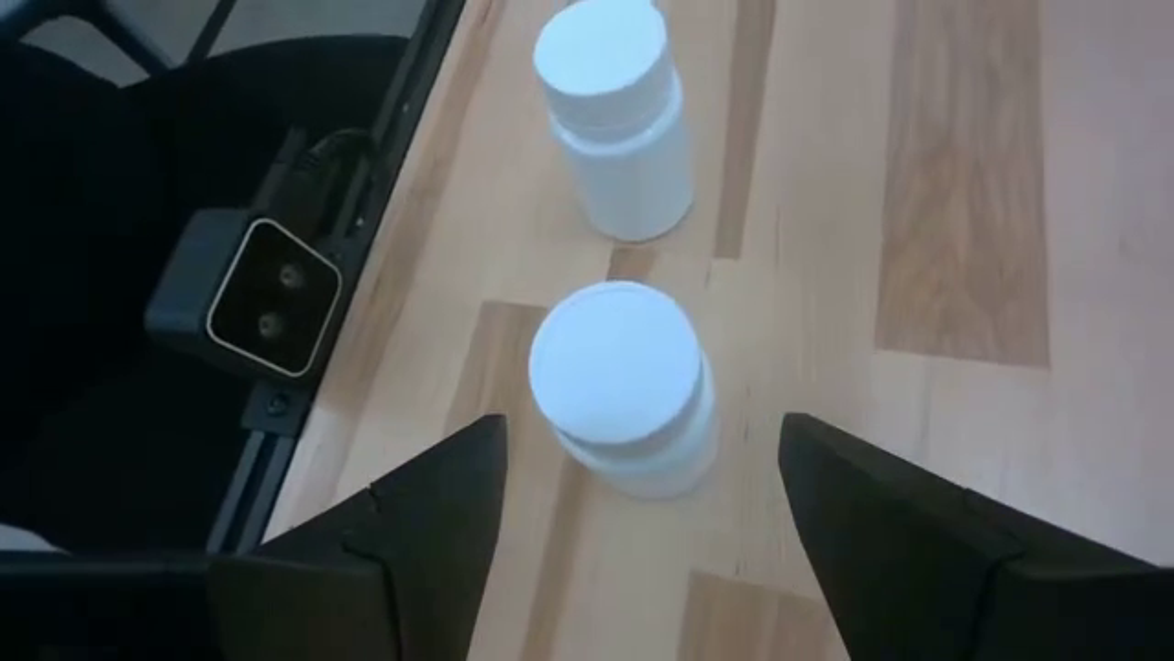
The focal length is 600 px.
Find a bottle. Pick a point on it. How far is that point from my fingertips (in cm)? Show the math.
Where the fingertips would meet: pixel (645, 436), depth ≈ 10.9 cm
Bottle: pixel (606, 67), depth ≈ 15.1 cm
Ahead = object depth - fingertip depth = 15.1 - 10.9 = 4.2 cm
Right of the fingertips ≈ -0.6 cm
Down from the fingertips ≈ -8.6 cm
Distance = √(ahead² + right² + down²) = √(4.2² + (-0.6)² + (-8.6)²) = 9.6 cm
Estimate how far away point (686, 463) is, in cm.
14.5
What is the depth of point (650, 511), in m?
0.176
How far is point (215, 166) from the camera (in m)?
0.514
